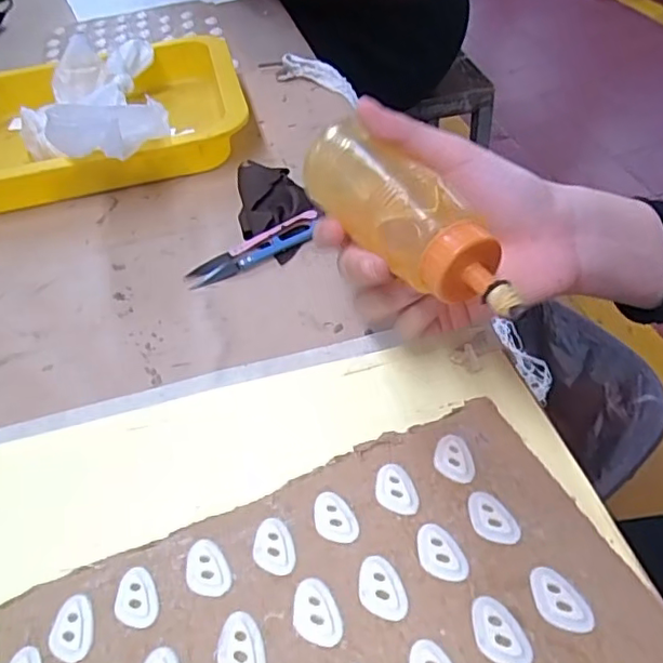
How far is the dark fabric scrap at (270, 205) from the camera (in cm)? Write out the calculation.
Opposite edges: (248, 161), (248, 239)
True size ≈ 5.5 cm
Size in pixels = 239 - 161 = 78 px
Focal length ≈ 620 px
Distance = focal length · true size / size in pixels = 620 · 5.5 / 78 = 43.7 cm
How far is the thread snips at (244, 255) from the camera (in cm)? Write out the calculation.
Opposite edges: (186, 281), (319, 216)
True size ≈ 9.8 cm
Size in pixels = √((319 - 186)² + (281 - 216)²) = 148 px
Distance = focal length · true size / size in pixels = 620 · 9.8 / 148 = 41.1 cm
